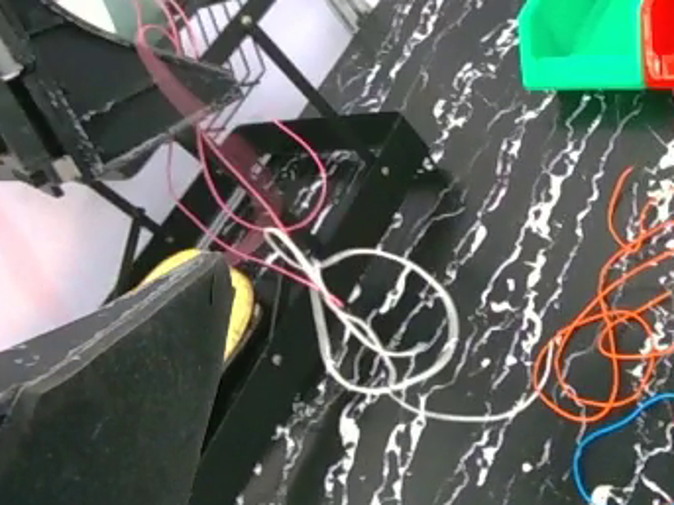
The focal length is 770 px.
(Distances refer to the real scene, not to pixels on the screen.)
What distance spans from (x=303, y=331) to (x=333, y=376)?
5.0cm

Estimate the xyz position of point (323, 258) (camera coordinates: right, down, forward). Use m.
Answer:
(-0.010, 0.004, 0.650)

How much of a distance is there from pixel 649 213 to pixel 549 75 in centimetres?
17.2

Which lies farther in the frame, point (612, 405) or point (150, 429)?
point (612, 405)

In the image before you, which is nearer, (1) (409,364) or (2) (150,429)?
(2) (150,429)

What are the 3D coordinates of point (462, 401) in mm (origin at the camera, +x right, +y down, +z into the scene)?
(93, 109, 571)

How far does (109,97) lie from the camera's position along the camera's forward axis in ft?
1.081

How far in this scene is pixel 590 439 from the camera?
493 millimetres

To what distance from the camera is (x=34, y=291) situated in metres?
0.842

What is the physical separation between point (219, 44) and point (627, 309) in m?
0.356

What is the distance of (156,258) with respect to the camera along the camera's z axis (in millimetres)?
859

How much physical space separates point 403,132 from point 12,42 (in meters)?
0.442

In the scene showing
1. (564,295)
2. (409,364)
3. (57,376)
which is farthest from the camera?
(409,364)

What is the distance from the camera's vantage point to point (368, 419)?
2.017 feet

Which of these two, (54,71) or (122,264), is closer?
(54,71)

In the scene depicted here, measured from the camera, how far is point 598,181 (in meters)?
0.610

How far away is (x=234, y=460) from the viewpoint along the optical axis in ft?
2.007

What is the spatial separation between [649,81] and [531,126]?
12.7 centimetres

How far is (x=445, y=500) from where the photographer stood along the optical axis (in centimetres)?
53.7

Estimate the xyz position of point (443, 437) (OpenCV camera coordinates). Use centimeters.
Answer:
(7.8, 13.3, 56.6)

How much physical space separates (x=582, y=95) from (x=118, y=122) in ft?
1.565

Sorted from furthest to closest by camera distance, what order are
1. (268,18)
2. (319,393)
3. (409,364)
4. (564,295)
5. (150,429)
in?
(268,18)
(319,393)
(409,364)
(564,295)
(150,429)

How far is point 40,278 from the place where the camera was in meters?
0.844
